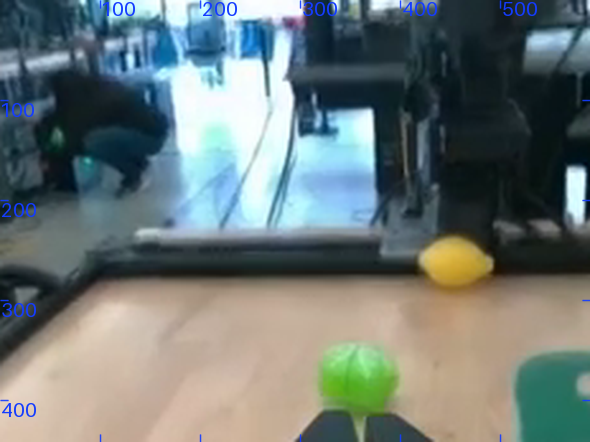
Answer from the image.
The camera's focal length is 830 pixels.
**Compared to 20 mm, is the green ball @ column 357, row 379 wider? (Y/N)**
Y

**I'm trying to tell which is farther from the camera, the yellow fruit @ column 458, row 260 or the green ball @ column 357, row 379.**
the yellow fruit

